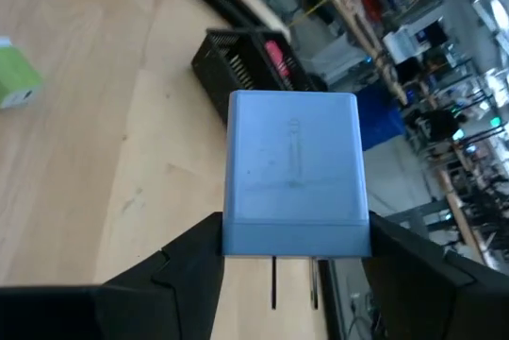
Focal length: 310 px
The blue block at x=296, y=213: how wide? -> 4.3 cm
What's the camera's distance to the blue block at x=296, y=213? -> 9.1 cm
